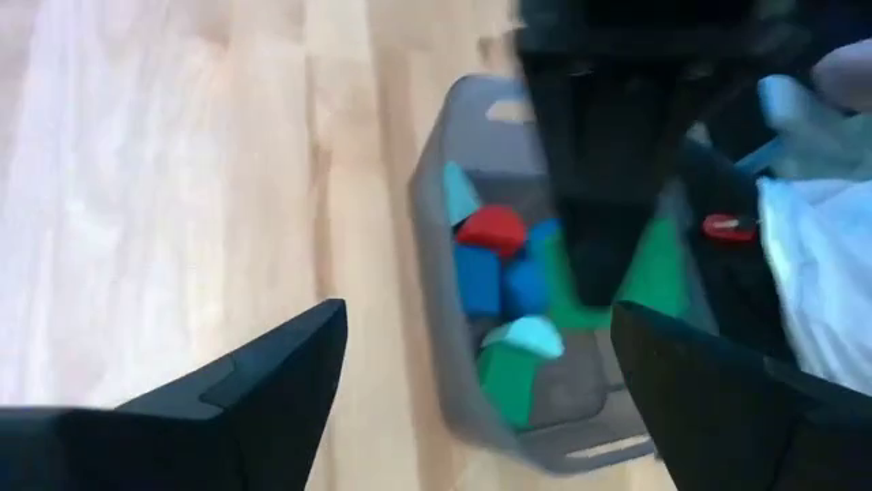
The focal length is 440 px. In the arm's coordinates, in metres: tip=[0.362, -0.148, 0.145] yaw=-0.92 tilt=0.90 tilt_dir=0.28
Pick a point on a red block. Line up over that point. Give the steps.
Red block: pixel (492, 228)
Spot straight below the gripper: (343, 403)
Gap right in the image ≈ 0.070 m
Gap up in the image ≈ 0.099 m
Image right, in the arm's axes = (cos(yaw), sin(yaw)) = (cos(-0.92), sin(-0.92)) = (0.606, -0.796)
Image up, in the arm's axes = (-sin(yaw), cos(yaw)) = (0.796, 0.606)
Move = gap right × image right + gap up × image up = 0.070 × (0.606, -0.796) + 0.099 × (0.796, 0.606) = (0.121, 0.004) m
Goal = tip + move = (0.362, -0.148) + (0.121, 0.004) = (0.483, -0.144) m
Length of the move = √(0.121² + 0.004²) = 0.121 m
Lined up to begin with (within 0.02 m)? 0.121 ≥ 0.02, so no
